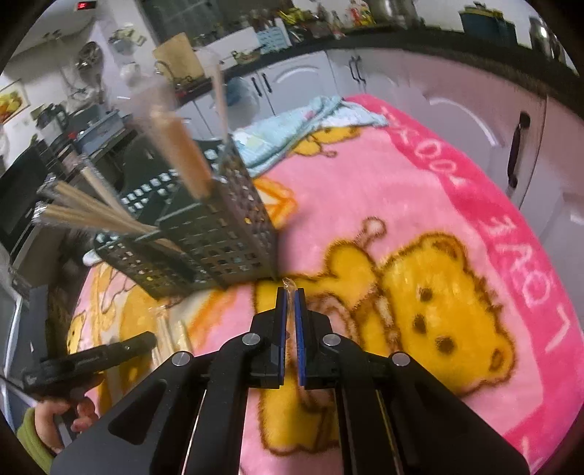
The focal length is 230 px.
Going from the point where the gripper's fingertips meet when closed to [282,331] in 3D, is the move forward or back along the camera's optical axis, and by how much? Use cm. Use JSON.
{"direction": "back", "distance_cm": 4.1}

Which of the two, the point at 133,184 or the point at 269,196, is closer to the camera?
the point at 133,184

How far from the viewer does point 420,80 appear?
0.349 metres

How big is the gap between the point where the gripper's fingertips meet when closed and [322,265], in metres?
0.080

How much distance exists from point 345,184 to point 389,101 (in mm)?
545

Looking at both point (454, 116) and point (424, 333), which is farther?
point (454, 116)

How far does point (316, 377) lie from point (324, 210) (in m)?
0.201

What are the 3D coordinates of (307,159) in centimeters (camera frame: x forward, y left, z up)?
(33.4, -2.7, 12.6)

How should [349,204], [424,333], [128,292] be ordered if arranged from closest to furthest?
1. [424,333]
2. [349,204]
3. [128,292]

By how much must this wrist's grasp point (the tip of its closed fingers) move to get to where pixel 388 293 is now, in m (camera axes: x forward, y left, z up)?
(0.035, -0.078, -0.007)

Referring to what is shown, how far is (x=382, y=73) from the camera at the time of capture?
1.672 ft

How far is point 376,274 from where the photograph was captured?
0.587 ft

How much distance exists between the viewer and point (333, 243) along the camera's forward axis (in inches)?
8.43

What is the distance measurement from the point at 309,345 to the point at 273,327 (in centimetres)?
1.9

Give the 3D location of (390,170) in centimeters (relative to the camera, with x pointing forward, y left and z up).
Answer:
(25.5, -12.7, 8.8)

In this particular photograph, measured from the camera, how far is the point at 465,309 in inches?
5.08

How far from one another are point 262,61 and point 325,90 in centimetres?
39.8

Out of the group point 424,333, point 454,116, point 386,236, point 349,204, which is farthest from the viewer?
point 454,116

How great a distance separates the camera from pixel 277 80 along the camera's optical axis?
3.375 feet

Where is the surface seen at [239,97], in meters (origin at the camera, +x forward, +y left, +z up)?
(1.056, 0.281, 0.802)

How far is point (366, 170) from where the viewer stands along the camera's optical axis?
0.269m

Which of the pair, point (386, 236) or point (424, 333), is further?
point (386, 236)

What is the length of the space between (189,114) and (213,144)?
4.184ft

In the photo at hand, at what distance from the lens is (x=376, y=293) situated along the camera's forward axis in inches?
6.61

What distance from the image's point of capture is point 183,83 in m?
1.290

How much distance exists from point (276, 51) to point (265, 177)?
151.5cm

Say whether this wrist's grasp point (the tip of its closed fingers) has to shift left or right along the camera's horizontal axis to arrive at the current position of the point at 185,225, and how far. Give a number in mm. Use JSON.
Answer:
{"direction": "left", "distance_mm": 78}
